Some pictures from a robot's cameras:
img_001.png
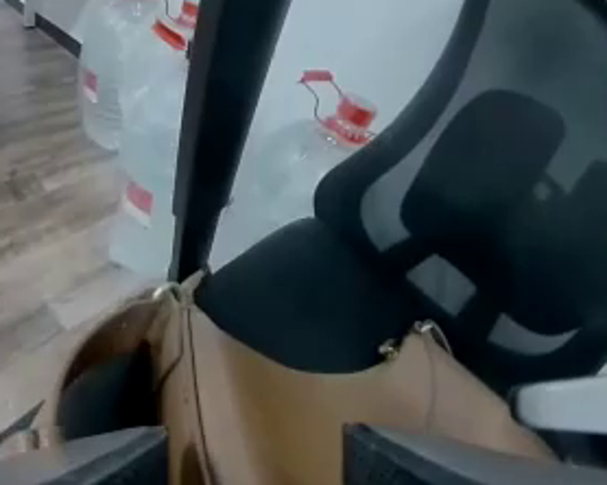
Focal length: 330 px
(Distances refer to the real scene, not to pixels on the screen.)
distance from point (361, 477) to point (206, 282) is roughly 204 millimeters
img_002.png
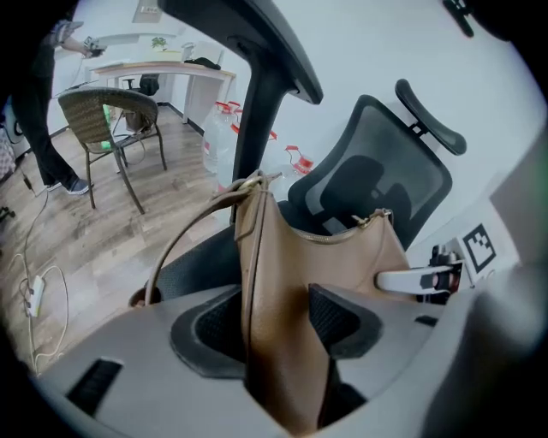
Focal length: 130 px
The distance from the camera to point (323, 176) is 397 millimeters.
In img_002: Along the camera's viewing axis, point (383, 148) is 350 millimeters out.
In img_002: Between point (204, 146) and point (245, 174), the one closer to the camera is point (245, 174).
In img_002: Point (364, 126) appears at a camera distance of 365 millimeters.
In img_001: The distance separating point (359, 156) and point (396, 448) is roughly 381 millimeters.
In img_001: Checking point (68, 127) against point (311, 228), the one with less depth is point (311, 228).
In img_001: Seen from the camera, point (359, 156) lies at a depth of 415 millimeters.
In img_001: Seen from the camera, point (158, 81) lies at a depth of 461 millimeters.
